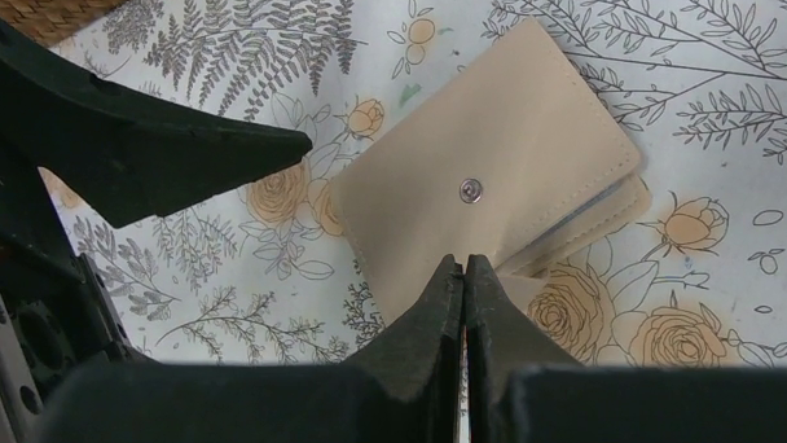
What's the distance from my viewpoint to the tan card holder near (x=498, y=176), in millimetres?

191 mm.

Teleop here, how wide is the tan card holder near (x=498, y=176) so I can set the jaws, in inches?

4.1 in.

